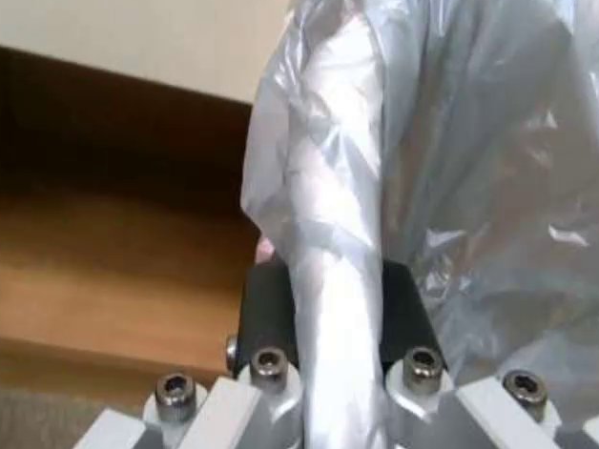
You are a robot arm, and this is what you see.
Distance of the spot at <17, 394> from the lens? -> Approx. 43.4 cm
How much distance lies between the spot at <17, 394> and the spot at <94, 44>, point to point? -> Approx. 29.7 cm
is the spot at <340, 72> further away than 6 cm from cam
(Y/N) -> Y
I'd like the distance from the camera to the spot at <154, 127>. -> Approx. 63.1 cm
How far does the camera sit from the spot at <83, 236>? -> Approx. 50.1 cm
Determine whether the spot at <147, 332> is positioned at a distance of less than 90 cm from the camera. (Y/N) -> Y
